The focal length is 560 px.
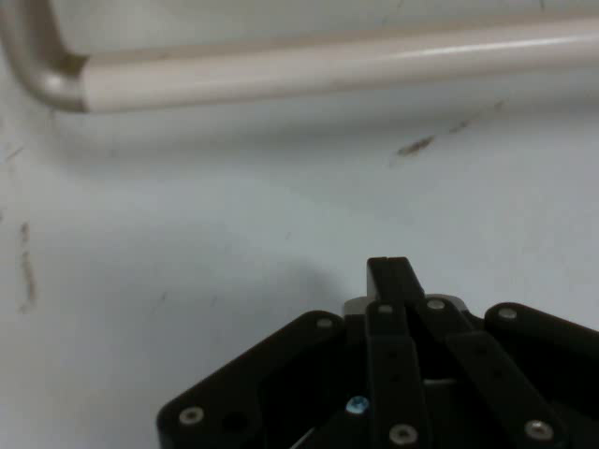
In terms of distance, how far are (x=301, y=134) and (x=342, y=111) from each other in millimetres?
22

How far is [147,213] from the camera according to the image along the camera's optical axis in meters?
0.24

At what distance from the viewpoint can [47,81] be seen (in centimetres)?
16.4

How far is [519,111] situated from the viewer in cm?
25.7

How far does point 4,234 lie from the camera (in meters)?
0.24

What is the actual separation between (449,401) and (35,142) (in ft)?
0.72

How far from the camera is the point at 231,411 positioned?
4.22 inches

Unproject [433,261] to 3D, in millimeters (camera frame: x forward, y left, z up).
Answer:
(234, -55, -16)

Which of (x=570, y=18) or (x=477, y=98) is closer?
(x=570, y=18)

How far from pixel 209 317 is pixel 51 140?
110 mm

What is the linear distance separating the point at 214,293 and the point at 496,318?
12.3cm

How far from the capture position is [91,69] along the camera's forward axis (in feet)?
0.55

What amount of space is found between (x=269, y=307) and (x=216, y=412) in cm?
12.2

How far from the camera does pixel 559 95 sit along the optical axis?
25.9 cm

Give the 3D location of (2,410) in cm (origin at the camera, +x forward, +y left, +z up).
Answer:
(21.8, 11.4, -7.1)

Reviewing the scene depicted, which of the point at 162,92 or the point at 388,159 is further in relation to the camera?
the point at 388,159

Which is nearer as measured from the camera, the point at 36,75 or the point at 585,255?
the point at 36,75

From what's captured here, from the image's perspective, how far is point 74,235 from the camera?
9.50 inches

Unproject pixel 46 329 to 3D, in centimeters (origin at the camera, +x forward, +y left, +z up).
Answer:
(22.8, 10.1, -4.2)

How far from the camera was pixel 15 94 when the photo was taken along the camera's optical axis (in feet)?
0.87
